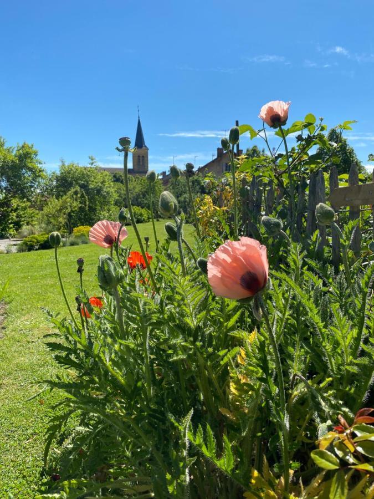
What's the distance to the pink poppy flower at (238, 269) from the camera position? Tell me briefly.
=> 30.7 inches or so.
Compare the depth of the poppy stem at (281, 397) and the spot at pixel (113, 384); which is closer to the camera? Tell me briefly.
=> the poppy stem at (281, 397)
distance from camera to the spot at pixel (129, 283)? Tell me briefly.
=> 40.4 inches.
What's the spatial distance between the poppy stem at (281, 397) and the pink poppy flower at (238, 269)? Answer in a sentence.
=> I'd say 8.4 inches.
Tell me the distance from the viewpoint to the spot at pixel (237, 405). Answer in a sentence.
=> I'd say 38.1 inches.
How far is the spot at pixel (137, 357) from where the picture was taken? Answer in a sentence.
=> It's roughly 40.6 inches from the lens.
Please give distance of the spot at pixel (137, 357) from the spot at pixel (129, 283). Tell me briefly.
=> 6.0 inches
